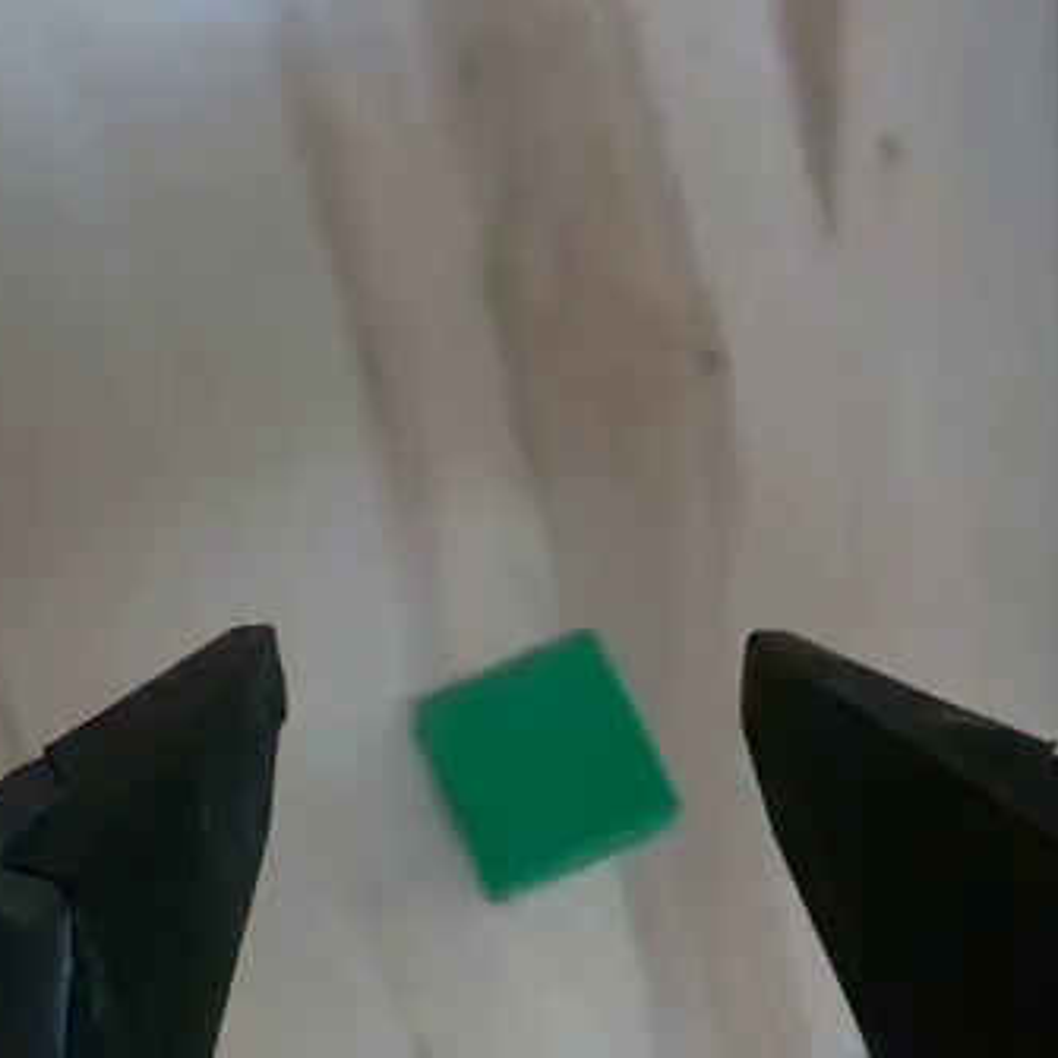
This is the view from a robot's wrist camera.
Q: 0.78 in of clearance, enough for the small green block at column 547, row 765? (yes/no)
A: No
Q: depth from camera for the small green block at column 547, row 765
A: 155 mm or so.
